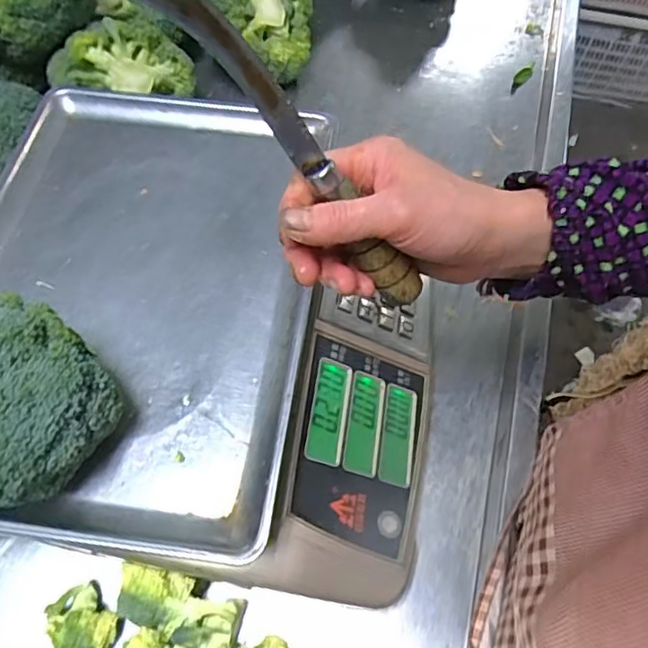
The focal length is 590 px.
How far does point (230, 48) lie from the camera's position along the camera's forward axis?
257mm

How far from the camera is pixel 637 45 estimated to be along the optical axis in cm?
149.7

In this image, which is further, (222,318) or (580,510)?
(222,318)

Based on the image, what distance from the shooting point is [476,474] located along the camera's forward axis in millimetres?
463

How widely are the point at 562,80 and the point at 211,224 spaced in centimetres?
148.3

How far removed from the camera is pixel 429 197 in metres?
0.282

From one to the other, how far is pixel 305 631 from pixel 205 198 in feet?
1.136

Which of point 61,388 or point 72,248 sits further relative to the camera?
point 72,248

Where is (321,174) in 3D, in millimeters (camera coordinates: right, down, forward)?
(-1, -76, 294)

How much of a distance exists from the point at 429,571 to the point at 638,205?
286 mm

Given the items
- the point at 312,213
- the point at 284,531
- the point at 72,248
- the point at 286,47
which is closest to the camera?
the point at 312,213

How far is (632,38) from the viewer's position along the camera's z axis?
148.4 cm

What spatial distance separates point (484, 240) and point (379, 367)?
177mm

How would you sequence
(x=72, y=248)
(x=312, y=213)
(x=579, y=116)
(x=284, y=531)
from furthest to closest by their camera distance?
(x=579, y=116)
(x=72, y=248)
(x=284, y=531)
(x=312, y=213)

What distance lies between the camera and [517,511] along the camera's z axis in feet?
1.288

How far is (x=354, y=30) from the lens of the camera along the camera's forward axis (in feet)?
2.285

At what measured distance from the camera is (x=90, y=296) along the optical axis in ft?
1.344

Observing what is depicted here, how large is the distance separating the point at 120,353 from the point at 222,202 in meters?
0.136

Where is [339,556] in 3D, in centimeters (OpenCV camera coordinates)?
(1.0, 14.9, 38.5)

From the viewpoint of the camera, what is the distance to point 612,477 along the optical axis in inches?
9.00

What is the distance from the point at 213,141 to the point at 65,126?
0.121m

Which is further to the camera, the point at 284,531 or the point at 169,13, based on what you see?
the point at 284,531

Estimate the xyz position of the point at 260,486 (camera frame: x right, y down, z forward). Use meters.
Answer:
(-0.036, 0.093, 0.344)
